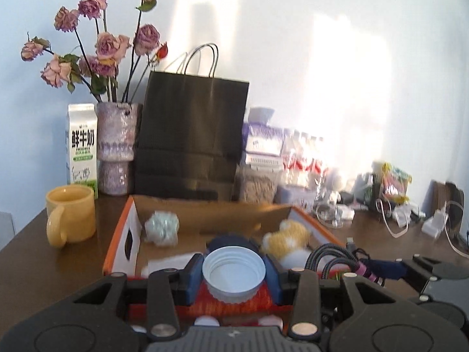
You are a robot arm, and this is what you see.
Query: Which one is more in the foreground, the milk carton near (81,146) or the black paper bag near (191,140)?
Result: milk carton
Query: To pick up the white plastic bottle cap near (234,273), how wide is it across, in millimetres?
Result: 34
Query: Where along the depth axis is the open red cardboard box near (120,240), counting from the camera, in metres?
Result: 0.281
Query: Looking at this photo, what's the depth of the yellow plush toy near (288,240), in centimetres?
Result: 36.8
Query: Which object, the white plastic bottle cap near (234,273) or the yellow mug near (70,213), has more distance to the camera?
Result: yellow mug
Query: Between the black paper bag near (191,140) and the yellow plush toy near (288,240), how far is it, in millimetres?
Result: 354
